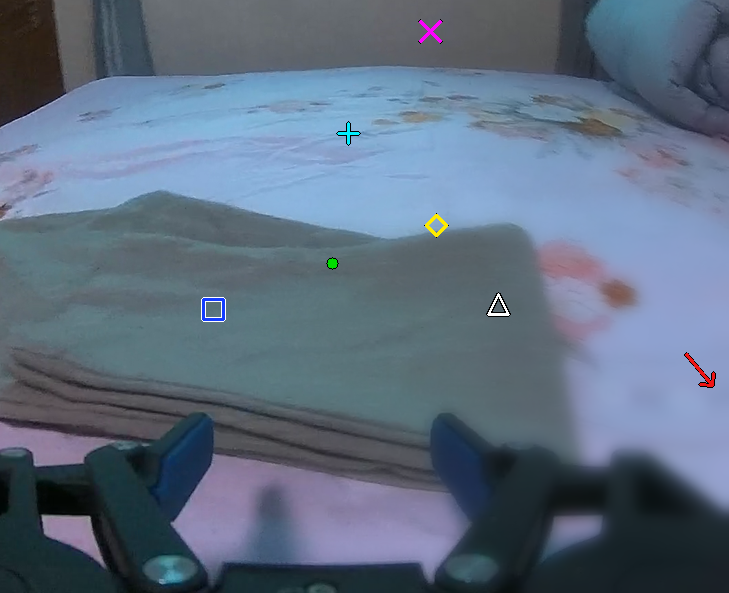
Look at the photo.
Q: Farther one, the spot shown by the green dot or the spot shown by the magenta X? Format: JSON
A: {"value": "spot shown by the magenta X"}
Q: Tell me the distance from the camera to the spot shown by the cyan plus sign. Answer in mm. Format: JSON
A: {"value_mm": 625}
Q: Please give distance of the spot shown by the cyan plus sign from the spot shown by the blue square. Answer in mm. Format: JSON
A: {"value_mm": 422}
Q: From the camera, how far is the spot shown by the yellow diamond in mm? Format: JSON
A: {"value_mm": 397}
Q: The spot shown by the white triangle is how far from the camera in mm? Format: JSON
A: {"value_mm": 258}
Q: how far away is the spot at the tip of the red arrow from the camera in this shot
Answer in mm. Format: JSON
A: {"value_mm": 231}
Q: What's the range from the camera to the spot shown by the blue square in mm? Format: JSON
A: {"value_mm": 266}
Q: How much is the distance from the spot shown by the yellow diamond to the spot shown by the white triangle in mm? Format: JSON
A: {"value_mm": 151}
